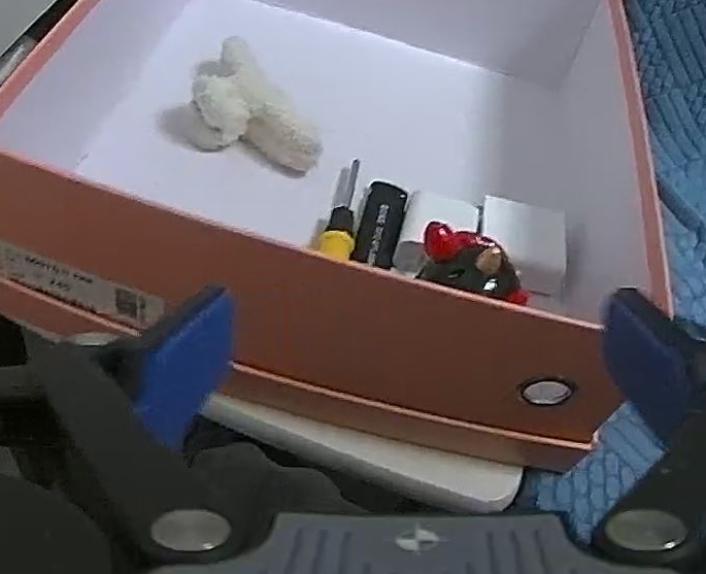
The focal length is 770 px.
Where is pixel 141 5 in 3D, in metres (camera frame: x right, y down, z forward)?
(-0.138, -0.174, 0.459)

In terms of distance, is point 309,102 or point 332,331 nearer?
point 332,331

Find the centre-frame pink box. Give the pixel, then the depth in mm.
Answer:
(258, 288), 322 mm

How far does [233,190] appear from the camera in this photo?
47.0 centimetres

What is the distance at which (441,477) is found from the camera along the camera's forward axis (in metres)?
0.390

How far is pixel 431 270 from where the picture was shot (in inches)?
14.76

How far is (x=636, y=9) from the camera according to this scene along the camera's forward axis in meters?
0.535

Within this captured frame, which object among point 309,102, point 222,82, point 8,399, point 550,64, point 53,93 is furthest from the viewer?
point 550,64

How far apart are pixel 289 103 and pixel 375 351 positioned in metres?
0.205

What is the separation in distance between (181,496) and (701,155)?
0.610 meters

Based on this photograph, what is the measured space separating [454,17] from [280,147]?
0.194m

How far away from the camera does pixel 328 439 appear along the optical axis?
1.287 feet

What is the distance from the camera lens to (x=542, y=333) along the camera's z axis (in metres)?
0.313

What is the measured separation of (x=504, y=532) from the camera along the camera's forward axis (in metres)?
0.065

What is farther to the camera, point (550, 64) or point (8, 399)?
point (550, 64)

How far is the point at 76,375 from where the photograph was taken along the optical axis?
3.64 inches

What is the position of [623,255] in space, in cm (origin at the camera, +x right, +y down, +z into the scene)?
(13.7, -1.3, 38.1)

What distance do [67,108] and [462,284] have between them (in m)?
0.230
